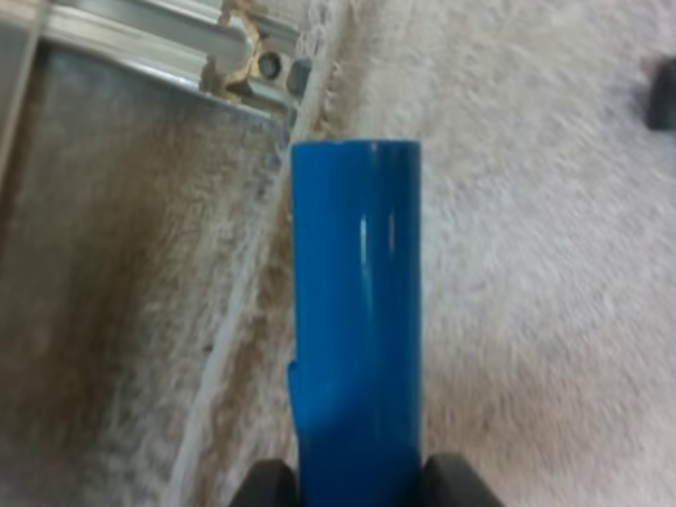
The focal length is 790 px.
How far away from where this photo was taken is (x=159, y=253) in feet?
0.711

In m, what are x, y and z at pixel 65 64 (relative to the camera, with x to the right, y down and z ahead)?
(-0.072, -0.050, 0.212)

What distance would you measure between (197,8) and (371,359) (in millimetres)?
123

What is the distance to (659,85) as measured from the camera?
19.4cm

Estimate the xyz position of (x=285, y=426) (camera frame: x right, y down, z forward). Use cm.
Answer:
(-1.4, 4.8, 22.0)

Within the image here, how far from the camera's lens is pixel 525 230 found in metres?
0.210

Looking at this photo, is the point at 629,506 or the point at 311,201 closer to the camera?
the point at 311,201

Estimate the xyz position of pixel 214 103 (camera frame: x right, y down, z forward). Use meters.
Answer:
(-0.033, -0.040, 0.211)

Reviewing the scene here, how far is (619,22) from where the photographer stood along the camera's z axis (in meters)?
0.204

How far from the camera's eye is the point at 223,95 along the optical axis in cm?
19.6

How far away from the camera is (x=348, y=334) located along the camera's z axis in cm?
9.2

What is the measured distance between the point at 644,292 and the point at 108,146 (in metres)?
0.147

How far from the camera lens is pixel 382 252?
0.091m

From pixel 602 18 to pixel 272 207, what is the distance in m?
0.097

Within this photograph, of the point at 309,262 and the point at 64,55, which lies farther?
the point at 64,55

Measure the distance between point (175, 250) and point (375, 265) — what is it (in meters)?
0.134

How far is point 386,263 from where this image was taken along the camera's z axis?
92 mm

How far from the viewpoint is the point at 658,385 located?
0.697ft

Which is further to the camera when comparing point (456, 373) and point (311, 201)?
point (456, 373)

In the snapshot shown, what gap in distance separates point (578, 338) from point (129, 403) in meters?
0.124

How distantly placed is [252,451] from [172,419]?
0.079 feet
